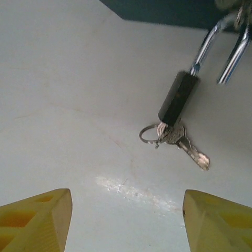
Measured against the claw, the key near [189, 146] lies right.
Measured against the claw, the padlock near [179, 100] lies right.
